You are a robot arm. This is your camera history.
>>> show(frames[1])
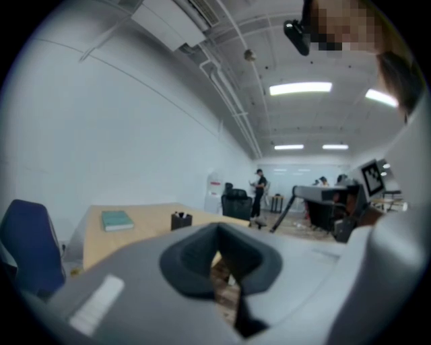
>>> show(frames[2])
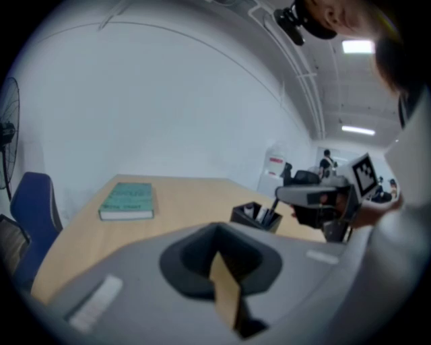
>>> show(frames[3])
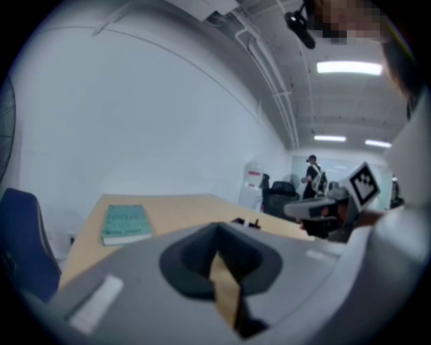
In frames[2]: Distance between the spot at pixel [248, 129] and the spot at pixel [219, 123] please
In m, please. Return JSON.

{"result_m": 0.40}

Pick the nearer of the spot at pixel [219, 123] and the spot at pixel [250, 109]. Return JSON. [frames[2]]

{"result": "spot at pixel [219, 123]"}

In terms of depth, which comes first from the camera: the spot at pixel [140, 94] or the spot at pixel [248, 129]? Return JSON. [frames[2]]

{"result": "spot at pixel [140, 94]"}

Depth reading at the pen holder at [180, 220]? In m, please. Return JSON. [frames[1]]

{"result_m": 0.46}

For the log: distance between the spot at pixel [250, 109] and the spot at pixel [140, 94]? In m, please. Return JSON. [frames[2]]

{"result_m": 1.11}

